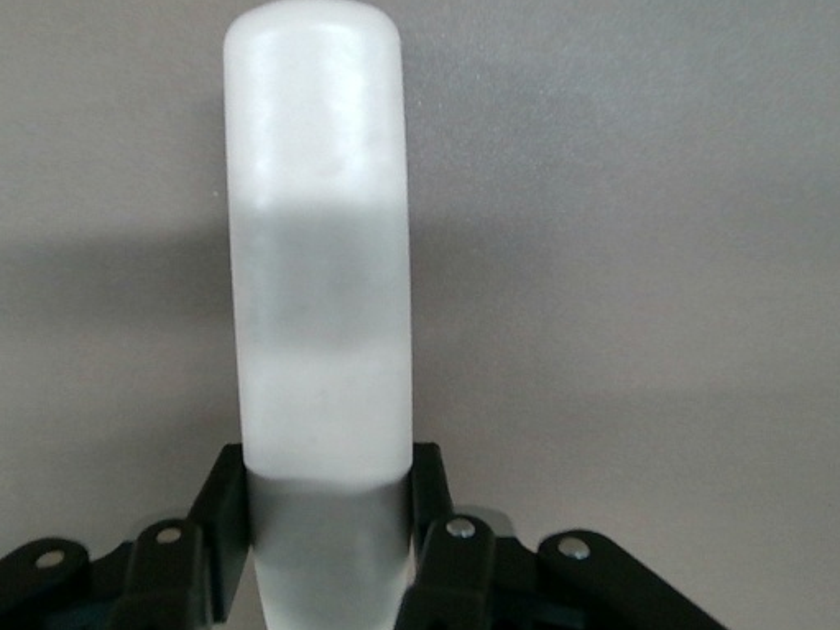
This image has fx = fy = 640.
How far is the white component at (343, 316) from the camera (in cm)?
14.3
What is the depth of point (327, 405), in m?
0.14
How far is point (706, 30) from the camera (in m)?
0.18
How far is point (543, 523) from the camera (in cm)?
19.9
